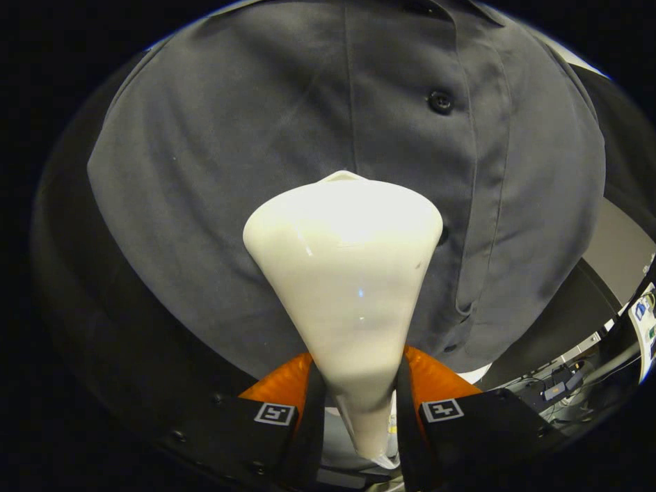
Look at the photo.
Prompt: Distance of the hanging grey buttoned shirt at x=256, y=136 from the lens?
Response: 108 mm.

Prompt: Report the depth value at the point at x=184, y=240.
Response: 137 mm.

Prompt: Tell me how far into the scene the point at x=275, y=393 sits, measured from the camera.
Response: 79 mm.

